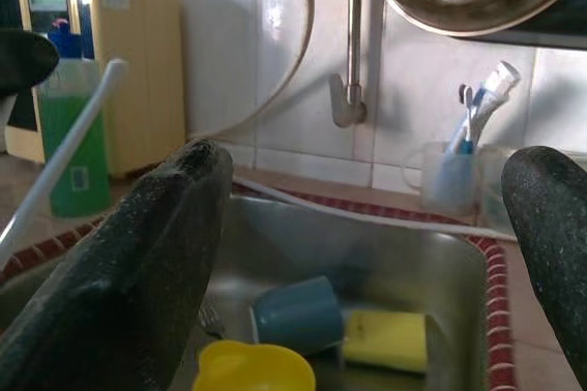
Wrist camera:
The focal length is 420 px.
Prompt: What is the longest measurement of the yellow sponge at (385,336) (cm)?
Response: Approximately 9.2 cm.

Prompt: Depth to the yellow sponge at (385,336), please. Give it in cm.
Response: Approximately 47.2 cm.

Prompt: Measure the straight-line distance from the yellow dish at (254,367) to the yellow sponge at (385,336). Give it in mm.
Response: Approximately 153 mm.

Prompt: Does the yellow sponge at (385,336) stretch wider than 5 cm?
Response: Yes.

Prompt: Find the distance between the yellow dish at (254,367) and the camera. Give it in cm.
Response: Approximately 40.2 cm.

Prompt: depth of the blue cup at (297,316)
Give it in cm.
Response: Approximately 45.4 cm.

